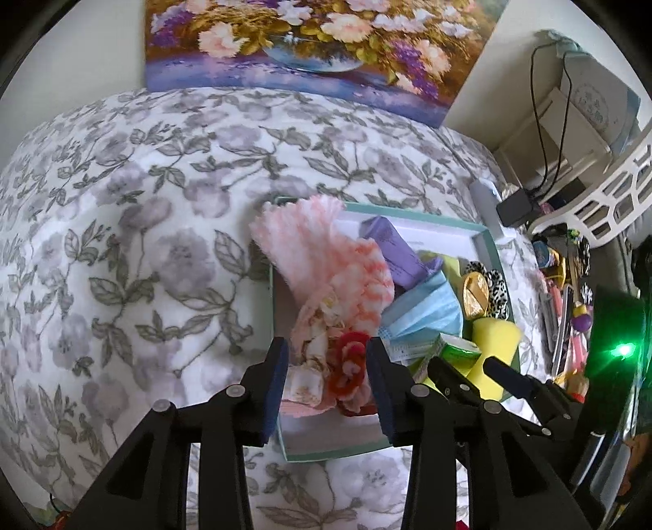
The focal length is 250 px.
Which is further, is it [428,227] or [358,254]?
[428,227]

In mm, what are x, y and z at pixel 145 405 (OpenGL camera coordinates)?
(-163, -114, -162)

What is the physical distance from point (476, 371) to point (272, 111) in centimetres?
43.8

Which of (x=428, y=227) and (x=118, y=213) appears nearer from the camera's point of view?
(x=118, y=213)

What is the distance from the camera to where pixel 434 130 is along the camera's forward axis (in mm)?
418

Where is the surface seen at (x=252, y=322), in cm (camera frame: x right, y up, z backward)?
(-6.5, -3.8, -21.5)

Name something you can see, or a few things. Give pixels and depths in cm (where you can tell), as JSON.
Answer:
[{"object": "flower painting", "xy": [318, 49]}, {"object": "white basket", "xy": [611, 191]}, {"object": "grey floral blanket", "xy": [122, 244], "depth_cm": 20.3}]

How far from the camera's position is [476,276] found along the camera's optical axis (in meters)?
0.231

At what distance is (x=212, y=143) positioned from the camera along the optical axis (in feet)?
0.867

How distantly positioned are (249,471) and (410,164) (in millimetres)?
441

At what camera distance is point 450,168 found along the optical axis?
37.5 cm

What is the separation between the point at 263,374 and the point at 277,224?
145mm

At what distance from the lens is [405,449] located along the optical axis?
204 millimetres

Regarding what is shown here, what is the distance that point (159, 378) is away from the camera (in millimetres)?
176

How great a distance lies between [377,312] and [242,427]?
0.498ft

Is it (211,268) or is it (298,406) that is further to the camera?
(211,268)

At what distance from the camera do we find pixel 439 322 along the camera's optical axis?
217mm

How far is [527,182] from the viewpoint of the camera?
589mm
